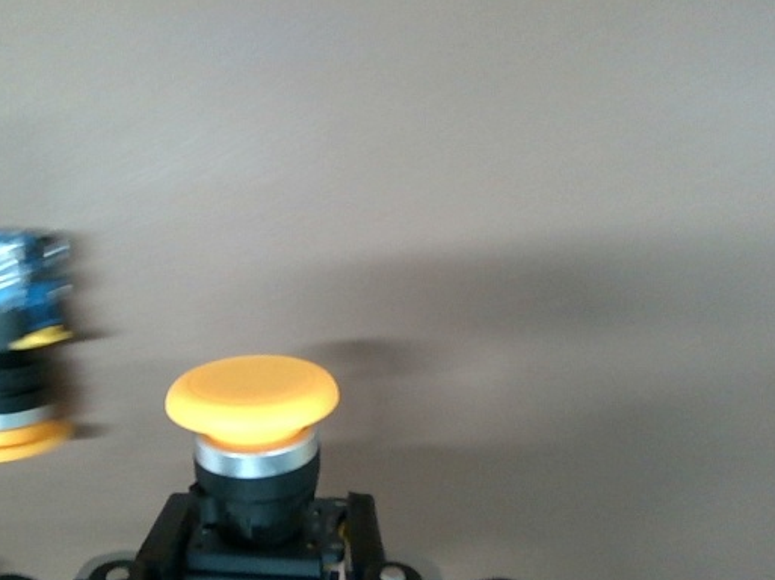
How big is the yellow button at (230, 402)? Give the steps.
Actual size ≈ 3.7 cm
Edges: (165, 402), (337, 402)
Size in pixels = 337 - 165 = 172 px
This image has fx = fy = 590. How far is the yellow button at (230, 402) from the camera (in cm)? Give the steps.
Depth = focal length × actual size / size in pixels = 590 × 3.7 / 172 = 12.7 cm
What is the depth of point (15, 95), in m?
0.20
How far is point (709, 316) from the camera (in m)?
0.19
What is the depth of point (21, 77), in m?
0.20
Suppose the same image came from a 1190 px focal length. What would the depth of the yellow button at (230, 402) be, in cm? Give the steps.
Depth = focal length × actual size / size in pixels = 1190 × 3.7 / 172 = 25.6 cm
